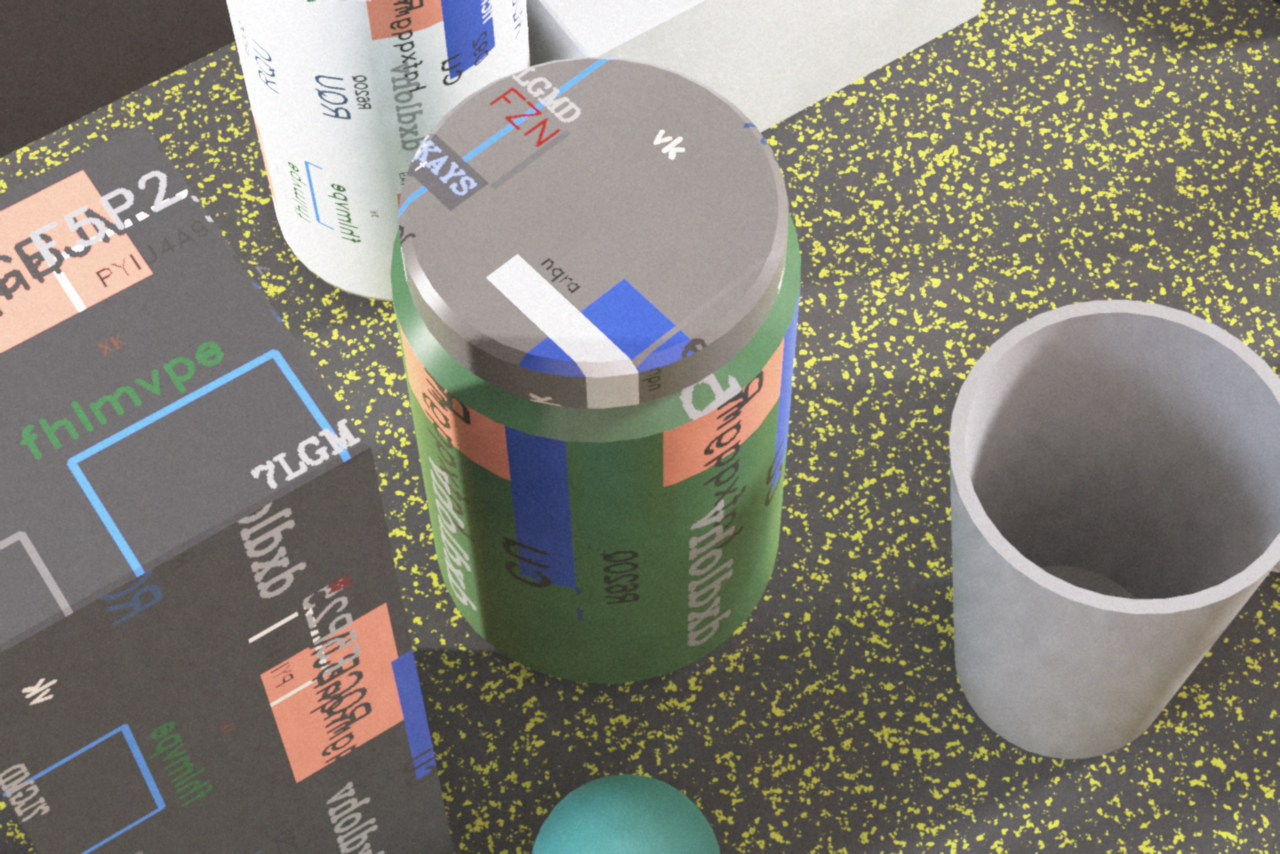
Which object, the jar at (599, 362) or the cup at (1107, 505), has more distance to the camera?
the cup
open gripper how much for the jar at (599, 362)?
0.078 m
